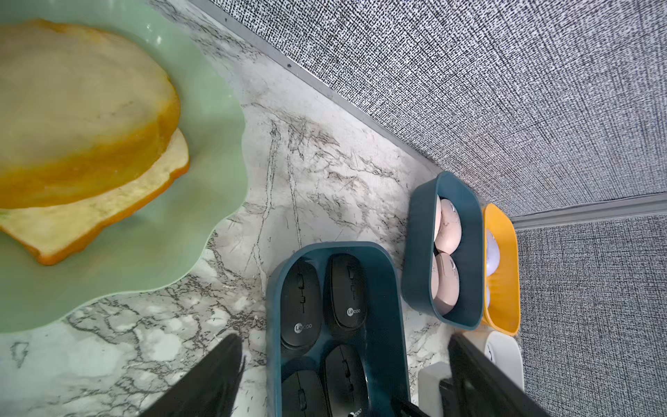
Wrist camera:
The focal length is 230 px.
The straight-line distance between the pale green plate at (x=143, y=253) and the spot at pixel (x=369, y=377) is 11.2in.
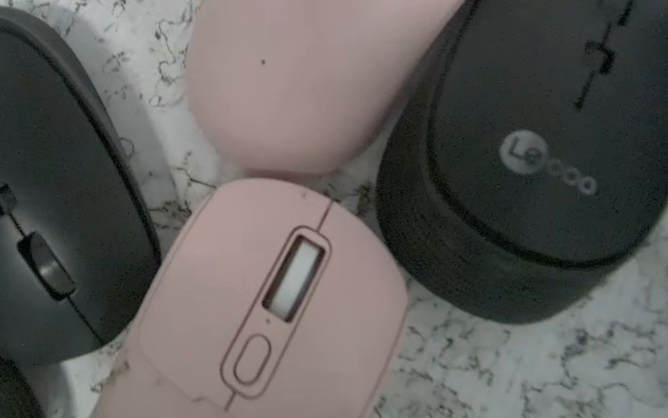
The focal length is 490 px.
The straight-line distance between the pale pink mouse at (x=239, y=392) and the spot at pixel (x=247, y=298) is 0.7in.
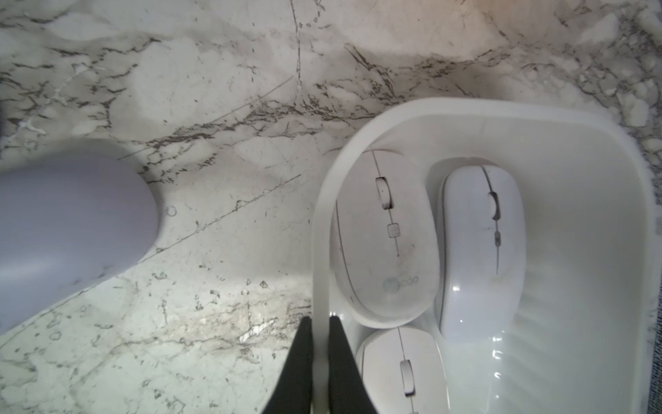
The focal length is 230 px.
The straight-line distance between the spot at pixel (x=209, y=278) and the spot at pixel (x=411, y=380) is 4.9in.
